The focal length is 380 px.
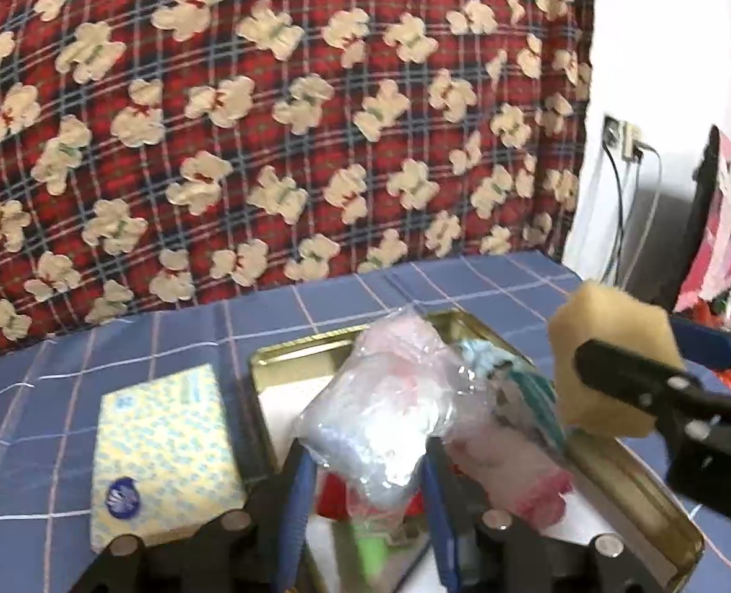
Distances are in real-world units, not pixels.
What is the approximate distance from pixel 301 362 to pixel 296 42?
0.348 meters

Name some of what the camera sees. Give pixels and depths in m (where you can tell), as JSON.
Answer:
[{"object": "clear plastic bag", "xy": [384, 410]}, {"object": "gold tin tray", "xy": [635, 484], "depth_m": 0.170}, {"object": "sponge", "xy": [608, 318], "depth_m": 0.135}, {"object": "yellow tissue pack", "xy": [161, 456], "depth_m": 0.175}]

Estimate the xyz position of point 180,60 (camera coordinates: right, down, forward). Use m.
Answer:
(-0.187, -0.253, 0.303)

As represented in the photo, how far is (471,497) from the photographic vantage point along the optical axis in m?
0.078

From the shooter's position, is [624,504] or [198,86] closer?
[624,504]

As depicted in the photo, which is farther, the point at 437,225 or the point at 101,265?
the point at 437,225

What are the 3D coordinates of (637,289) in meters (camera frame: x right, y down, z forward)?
(0.720, -0.048, 0.819)

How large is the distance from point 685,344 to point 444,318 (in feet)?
0.705

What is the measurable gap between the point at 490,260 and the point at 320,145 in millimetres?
321

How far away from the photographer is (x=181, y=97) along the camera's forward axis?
0.325 meters

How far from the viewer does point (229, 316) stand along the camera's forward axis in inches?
16.41

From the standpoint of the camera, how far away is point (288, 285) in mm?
488

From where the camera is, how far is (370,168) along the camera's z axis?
47.3cm

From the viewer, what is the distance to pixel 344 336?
30.1cm

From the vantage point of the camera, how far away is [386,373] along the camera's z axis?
125 mm

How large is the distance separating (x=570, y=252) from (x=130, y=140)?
0.786 metres

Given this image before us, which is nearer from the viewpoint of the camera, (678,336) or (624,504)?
(678,336)

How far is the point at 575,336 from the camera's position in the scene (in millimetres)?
138
